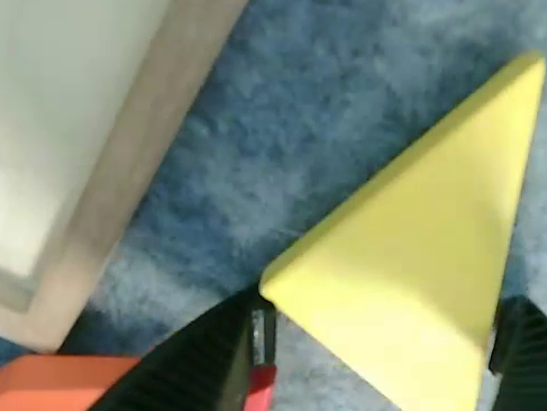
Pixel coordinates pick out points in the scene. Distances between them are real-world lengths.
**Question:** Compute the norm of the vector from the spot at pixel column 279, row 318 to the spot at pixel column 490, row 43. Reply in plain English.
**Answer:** The direct distance between the spot at pixel column 279, row 318 and the spot at pixel column 490, row 43 works out to 7 cm.

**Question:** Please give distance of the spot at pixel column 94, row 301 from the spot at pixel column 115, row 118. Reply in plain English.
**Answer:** The estimated distance from the spot at pixel column 115, row 118 to the spot at pixel column 94, row 301 is 5 cm.

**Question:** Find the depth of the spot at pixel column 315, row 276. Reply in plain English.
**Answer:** The estimated depth of the spot at pixel column 315, row 276 from the camera is 10 cm.

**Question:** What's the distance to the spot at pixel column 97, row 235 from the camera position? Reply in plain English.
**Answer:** Seen from the camera, the spot at pixel column 97, row 235 lies at a depth of 10 cm.

